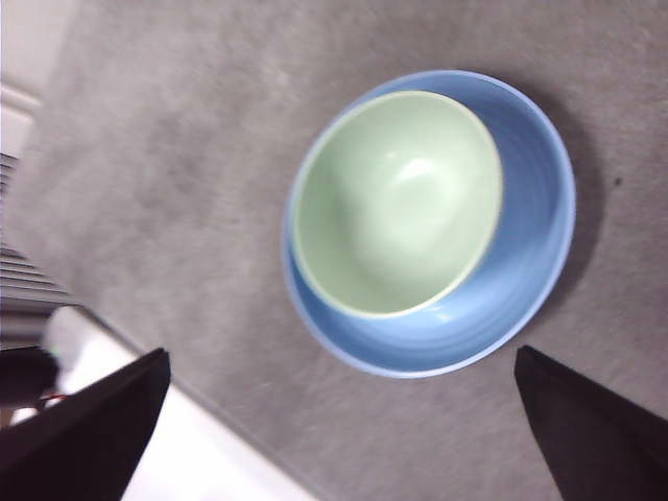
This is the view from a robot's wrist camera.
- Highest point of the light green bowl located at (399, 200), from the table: 5.6 centimetres.
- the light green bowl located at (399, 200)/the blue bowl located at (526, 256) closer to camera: The blue bowl.
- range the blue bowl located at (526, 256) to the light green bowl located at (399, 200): 9.3 centimetres.
